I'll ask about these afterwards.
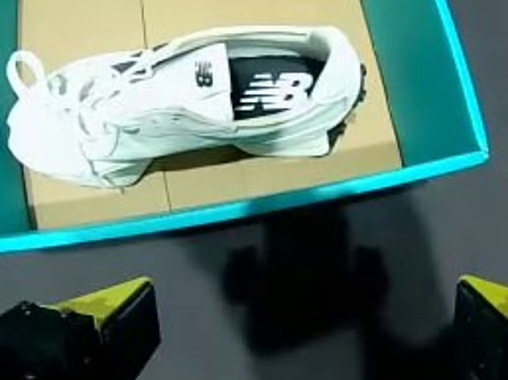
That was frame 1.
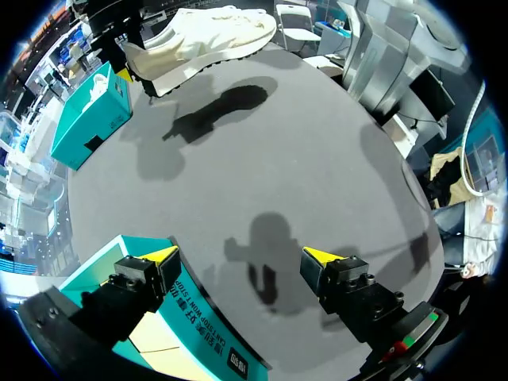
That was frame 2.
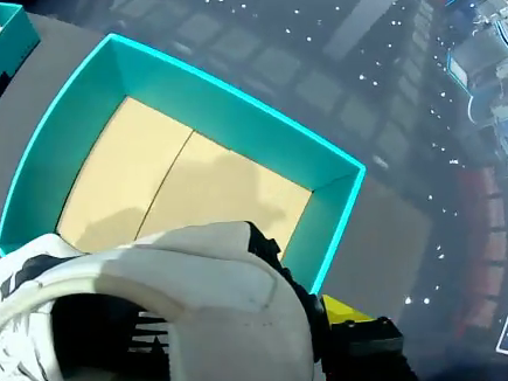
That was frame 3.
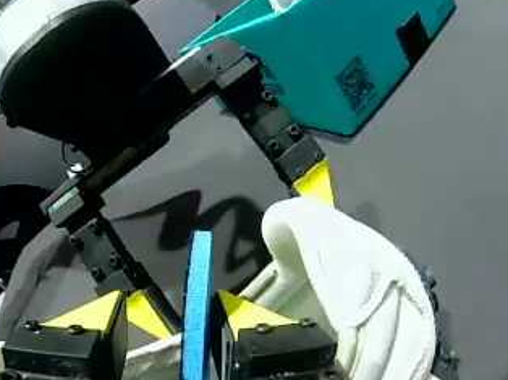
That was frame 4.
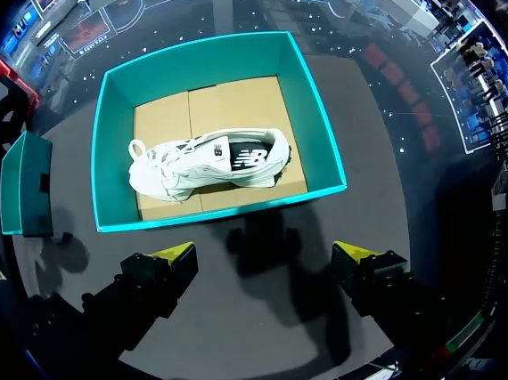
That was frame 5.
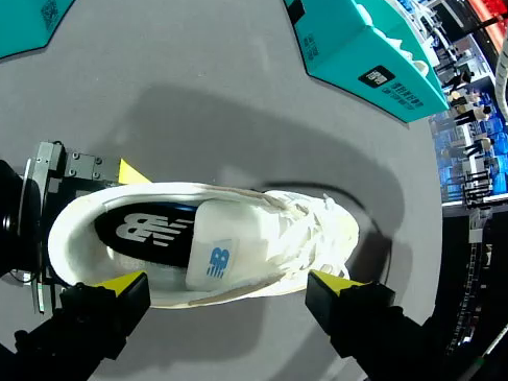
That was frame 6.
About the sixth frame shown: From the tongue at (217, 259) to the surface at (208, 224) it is 2.2 centimetres.
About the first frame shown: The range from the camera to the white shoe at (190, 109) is 24.2 centimetres.
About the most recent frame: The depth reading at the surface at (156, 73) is 21.5 centimetres.
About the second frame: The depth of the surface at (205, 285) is 26.8 centimetres.
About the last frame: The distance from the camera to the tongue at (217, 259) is 12.9 centimetres.
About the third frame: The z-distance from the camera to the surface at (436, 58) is 55.3 centimetres.
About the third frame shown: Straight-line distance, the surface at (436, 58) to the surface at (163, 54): 78.8 centimetres.
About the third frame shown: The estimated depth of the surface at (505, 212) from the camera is 51.6 centimetres.
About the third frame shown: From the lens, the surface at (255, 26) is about 43.8 centimetres away.
